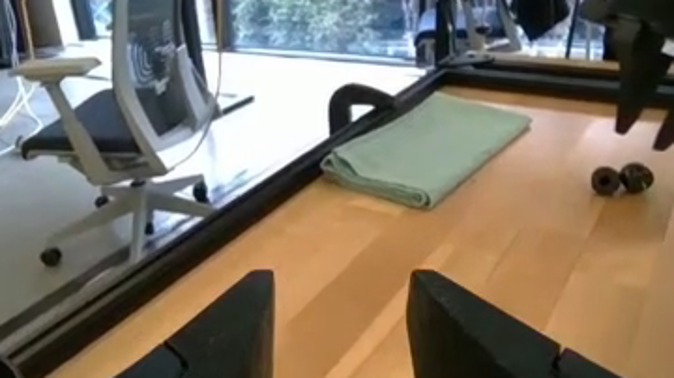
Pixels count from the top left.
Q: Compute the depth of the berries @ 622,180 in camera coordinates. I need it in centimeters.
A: 54.1
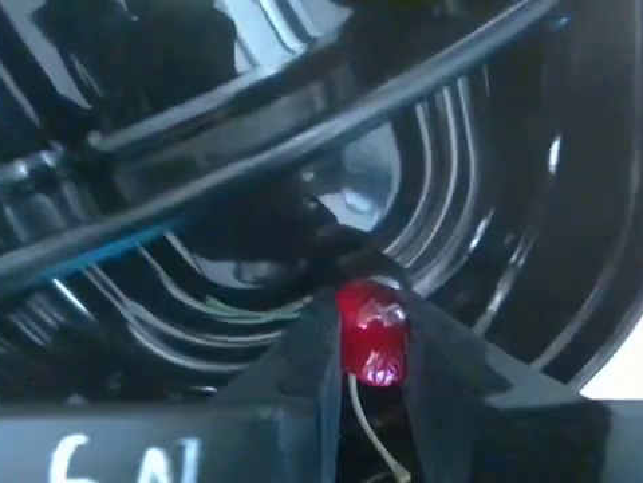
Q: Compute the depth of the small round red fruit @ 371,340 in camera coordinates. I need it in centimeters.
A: 8.9
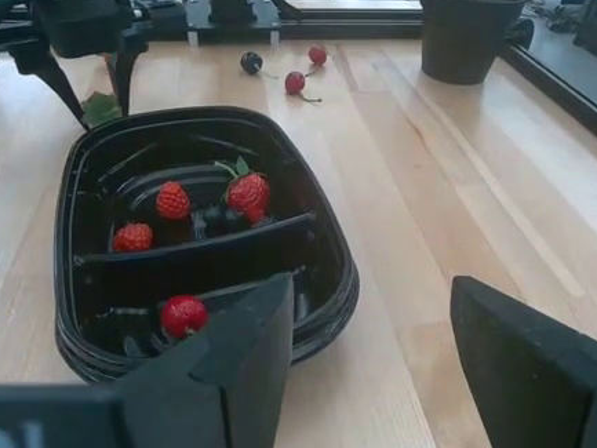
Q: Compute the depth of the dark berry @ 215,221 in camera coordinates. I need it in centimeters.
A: 31.7
